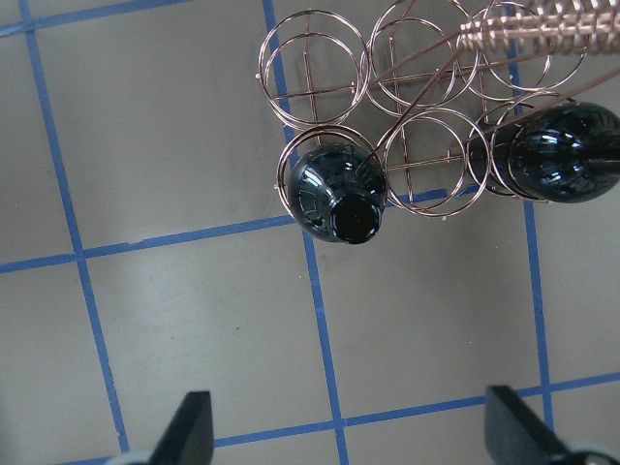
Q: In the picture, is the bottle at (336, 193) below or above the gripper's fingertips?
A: Above.
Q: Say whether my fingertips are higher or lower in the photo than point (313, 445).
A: Higher.
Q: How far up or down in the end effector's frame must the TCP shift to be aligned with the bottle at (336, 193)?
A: 72mm up.
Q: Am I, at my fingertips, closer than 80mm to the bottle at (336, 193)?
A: Nope.
